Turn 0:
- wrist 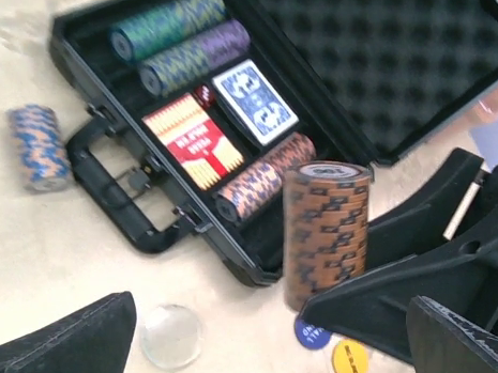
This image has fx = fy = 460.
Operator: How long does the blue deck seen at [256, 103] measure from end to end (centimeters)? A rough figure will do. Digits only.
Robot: 10
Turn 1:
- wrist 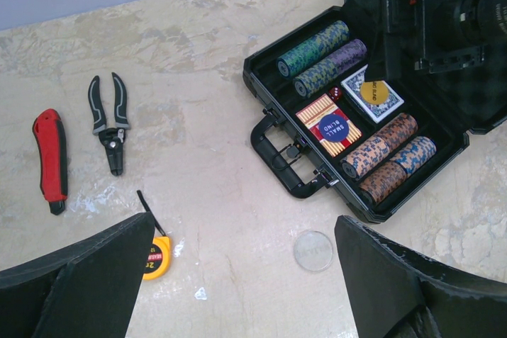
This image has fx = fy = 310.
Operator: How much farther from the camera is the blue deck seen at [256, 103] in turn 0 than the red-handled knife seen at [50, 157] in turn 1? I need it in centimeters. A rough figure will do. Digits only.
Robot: 9
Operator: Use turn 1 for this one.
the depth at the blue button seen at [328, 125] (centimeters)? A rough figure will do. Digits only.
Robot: 48
